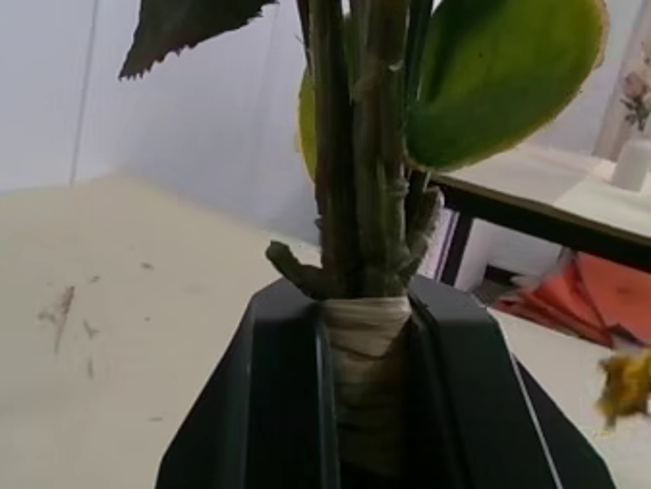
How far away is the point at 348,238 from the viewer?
8.7 cm

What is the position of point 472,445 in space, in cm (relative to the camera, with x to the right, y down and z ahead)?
(1.3, 1.8, 6.7)

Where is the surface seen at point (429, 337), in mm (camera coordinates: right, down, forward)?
(11, 10, 81)

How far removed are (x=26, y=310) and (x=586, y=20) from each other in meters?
0.464

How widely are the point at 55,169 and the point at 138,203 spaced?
99mm

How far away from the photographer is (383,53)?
8.2 centimetres

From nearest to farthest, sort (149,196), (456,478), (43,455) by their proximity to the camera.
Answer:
(456,478), (43,455), (149,196)

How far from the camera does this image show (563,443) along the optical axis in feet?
0.227

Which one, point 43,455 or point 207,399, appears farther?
point 43,455

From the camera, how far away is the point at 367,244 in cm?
8.7

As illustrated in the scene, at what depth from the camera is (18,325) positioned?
46.3 centimetres

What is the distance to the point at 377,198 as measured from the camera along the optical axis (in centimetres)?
8.4

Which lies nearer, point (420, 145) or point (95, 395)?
point (420, 145)

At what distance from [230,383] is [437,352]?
0.021 meters

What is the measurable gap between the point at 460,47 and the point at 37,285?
49.1 cm

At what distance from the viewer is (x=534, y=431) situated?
6.9 cm

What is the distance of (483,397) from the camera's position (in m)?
0.072

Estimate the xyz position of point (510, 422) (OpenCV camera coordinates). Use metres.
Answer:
(0.017, 0.016, 0.070)

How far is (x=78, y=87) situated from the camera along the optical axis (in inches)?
30.26

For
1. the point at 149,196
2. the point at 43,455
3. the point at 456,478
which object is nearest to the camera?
the point at 456,478

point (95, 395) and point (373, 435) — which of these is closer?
point (373, 435)

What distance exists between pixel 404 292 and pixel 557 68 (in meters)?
0.030
